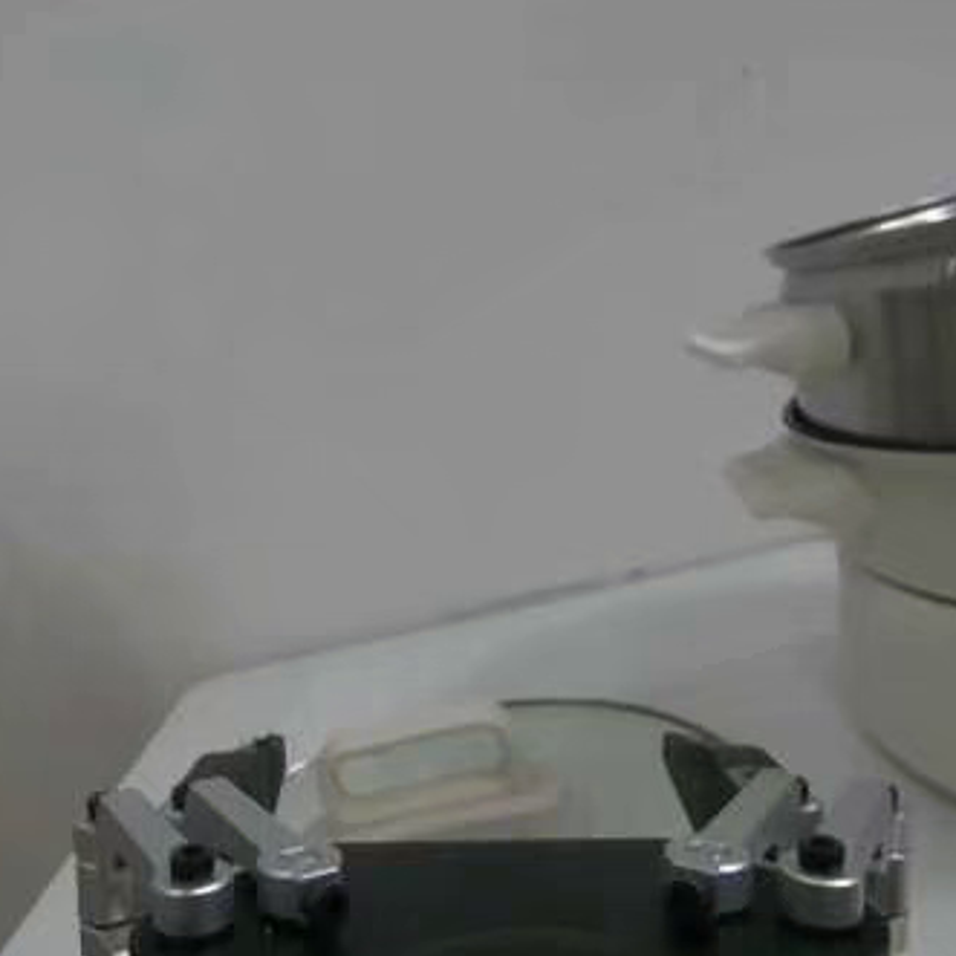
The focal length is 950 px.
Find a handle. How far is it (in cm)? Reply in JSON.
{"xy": [787, 342], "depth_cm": 34.2}
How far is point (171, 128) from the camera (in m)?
0.652
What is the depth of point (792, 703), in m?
0.479
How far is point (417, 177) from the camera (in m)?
0.649
